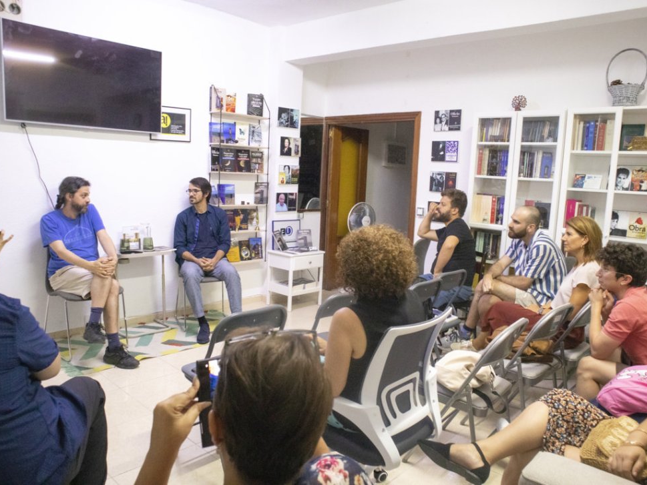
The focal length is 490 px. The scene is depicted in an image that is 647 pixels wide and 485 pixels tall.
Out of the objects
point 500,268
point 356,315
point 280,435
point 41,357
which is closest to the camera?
point 280,435

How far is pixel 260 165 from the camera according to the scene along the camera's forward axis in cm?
539

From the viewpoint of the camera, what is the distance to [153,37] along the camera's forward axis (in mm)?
4533

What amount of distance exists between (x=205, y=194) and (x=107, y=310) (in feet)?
4.70

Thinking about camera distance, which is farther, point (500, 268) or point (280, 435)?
point (500, 268)

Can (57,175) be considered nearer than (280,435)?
No

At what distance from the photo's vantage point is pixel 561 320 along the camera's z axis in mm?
2806

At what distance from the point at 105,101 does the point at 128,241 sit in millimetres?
1206

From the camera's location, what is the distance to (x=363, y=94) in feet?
19.4

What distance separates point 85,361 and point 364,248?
2.87 meters

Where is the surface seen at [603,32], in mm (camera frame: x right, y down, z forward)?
(2416, -1816, 4162)

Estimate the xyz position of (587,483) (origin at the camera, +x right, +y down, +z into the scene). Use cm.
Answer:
(83, 76, 152)

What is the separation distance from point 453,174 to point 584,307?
2558 mm

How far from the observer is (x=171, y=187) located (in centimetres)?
479

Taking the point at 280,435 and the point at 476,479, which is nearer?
the point at 280,435

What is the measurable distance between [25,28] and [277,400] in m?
4.08

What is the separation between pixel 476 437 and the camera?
2786mm

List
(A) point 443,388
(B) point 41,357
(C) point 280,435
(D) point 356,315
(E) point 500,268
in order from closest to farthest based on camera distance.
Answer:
(C) point 280,435 → (B) point 41,357 → (D) point 356,315 → (A) point 443,388 → (E) point 500,268

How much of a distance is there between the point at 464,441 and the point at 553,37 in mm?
3702

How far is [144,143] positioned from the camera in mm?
4563

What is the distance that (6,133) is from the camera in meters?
3.81

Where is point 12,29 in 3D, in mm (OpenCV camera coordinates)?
(-2284, -1570, 3683)

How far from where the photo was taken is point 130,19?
436 centimetres
